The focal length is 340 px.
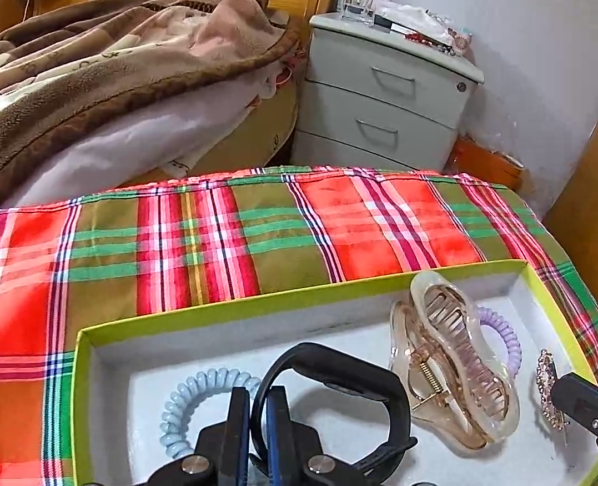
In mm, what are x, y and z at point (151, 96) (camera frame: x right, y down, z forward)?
(-181, -199, 388)

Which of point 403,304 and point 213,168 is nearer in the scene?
point 403,304

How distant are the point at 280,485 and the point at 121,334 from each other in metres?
0.098

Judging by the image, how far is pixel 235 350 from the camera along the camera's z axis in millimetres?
153

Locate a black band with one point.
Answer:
(333, 371)

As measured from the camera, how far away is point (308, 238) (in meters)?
0.216

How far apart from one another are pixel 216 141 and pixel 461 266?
0.462m

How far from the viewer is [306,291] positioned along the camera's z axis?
0.153 m

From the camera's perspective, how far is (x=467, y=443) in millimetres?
128

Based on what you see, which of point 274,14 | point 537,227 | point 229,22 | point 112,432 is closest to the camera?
point 112,432

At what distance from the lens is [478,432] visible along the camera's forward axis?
0.119 metres

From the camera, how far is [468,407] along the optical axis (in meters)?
0.122

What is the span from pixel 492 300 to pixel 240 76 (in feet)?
1.644

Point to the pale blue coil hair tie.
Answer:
(184,405)

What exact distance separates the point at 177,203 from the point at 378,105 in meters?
0.673

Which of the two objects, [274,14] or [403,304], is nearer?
[403,304]

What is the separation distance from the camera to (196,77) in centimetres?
43.6

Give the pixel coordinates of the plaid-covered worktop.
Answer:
(206, 238)

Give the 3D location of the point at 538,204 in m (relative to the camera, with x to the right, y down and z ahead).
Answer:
(1.003, -0.212, 1.172)

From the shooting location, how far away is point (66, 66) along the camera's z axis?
575mm
